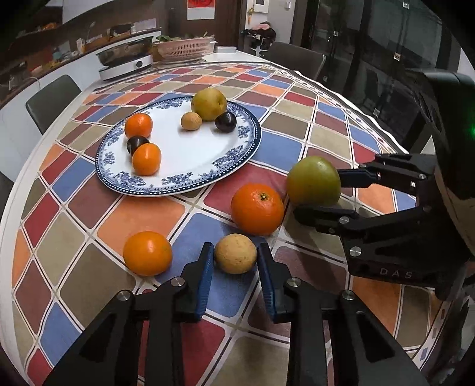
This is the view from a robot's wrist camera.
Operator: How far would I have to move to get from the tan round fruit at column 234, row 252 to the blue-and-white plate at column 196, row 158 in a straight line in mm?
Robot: about 123 millimetres
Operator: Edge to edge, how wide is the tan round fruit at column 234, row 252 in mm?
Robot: about 26 millimetres
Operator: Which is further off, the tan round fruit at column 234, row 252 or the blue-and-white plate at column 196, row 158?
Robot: the blue-and-white plate
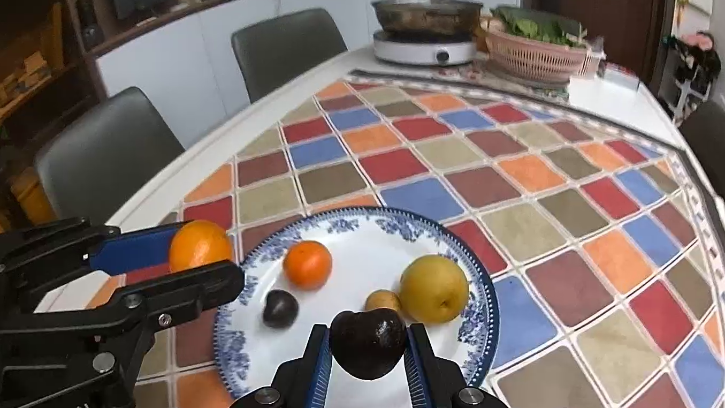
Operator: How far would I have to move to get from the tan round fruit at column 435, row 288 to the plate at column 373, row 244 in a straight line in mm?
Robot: about 94 millimetres
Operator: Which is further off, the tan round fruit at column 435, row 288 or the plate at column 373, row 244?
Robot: the plate
